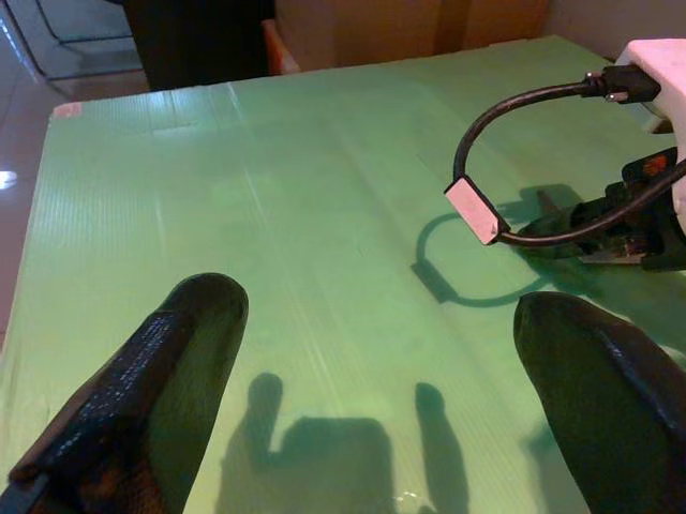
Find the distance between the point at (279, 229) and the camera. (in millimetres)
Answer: 277 millimetres.
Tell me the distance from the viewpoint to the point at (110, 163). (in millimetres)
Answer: 319 millimetres.
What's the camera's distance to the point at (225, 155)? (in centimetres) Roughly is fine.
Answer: 33 centimetres.
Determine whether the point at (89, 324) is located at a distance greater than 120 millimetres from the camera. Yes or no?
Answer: Yes.
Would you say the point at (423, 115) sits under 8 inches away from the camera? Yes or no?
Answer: No.
